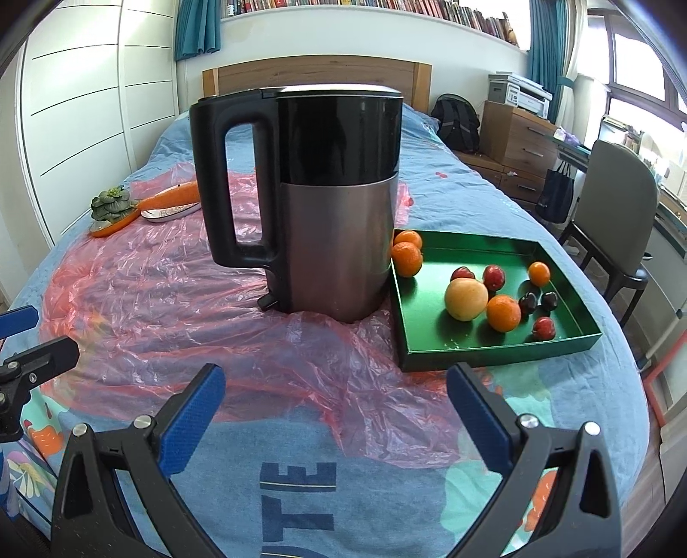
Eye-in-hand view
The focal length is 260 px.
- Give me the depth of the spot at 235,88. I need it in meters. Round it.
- 1.33 meters
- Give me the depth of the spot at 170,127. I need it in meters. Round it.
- 1.04 meters
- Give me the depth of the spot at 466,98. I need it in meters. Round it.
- 1.34 meters
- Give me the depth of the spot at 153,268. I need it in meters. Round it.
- 0.35 meters
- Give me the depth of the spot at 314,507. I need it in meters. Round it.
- 0.15 meters
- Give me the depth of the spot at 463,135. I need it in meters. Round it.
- 1.35 meters
